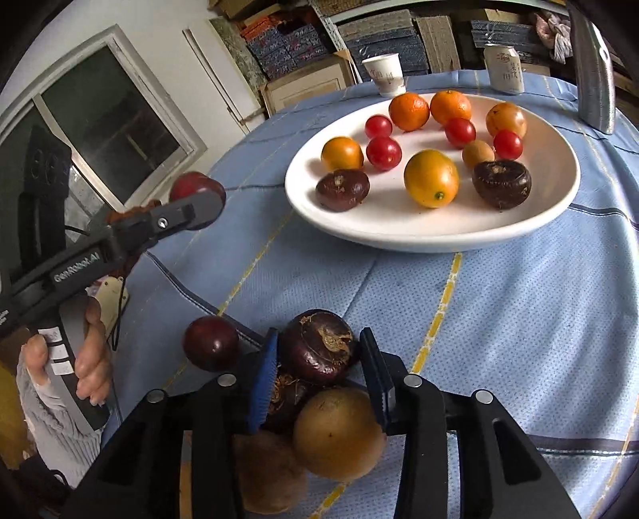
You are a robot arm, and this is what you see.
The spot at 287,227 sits 8.8 inches from the camera.
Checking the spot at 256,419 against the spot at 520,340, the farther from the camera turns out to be the spot at 520,340.
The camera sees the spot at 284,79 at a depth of 44.2 inches.
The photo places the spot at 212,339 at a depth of 5.4 inches.
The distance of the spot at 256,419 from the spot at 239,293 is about 5.6 inches.
